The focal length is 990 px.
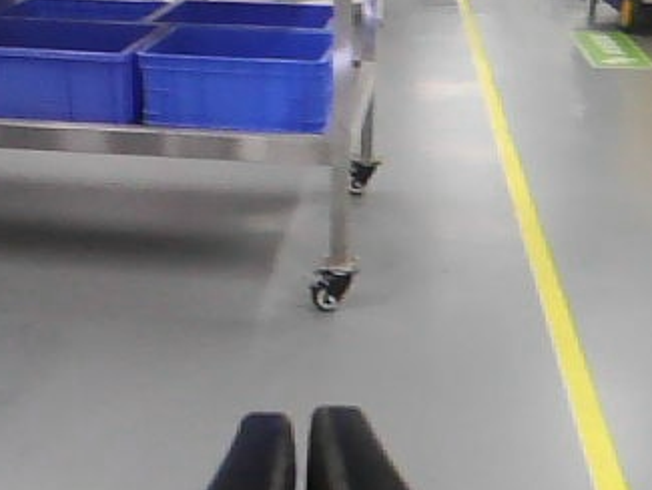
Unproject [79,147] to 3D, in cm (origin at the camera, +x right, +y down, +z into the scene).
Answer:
(-53.3, -21.0, 213.2)

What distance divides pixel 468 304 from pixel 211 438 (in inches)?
29.25

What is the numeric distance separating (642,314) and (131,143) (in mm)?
1175

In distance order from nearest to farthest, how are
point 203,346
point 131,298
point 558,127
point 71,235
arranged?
point 203,346, point 131,298, point 71,235, point 558,127

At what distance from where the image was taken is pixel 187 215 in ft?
8.779

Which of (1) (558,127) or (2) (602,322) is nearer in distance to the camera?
(2) (602,322)

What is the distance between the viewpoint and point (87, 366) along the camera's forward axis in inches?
77.36

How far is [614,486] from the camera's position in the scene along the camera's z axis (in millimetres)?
1660

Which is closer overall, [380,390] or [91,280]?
[380,390]

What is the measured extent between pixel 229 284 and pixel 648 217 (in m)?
1.185

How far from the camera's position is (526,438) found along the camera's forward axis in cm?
177.6

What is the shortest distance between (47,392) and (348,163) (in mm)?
757

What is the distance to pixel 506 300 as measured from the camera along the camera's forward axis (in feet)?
7.401

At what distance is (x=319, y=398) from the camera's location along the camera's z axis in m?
1.872

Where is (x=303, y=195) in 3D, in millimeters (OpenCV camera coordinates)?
(-63, -141, 2833)

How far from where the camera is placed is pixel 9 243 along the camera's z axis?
8.165ft

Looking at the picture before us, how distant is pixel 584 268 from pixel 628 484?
0.844 meters

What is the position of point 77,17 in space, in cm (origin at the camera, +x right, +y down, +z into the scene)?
(-66.4, -60.9, 263.6)

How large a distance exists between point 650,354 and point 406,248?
68.0cm

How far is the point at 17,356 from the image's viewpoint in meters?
2.001

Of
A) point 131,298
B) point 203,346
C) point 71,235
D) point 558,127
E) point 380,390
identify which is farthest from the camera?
point 558,127

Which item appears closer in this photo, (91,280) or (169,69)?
(169,69)

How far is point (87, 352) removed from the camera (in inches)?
79.33
